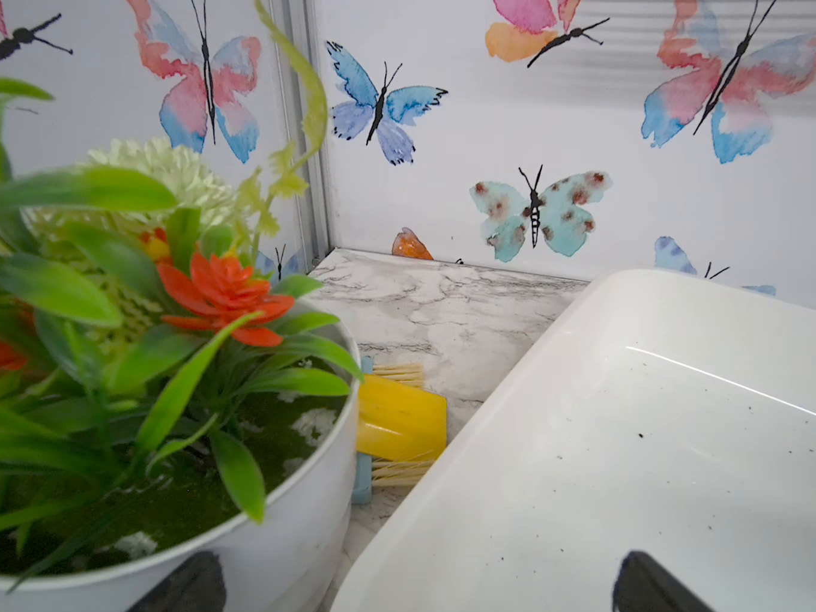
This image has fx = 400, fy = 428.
Operator: What forward distance along the gripper's axis separates the fingertips from the white tray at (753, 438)? A rough figure will do. Don't use digits.
Robot: one hundred forty-eight millimetres
Operator: Side of the white tray with respect to the end effector: left or right?
Robot: right
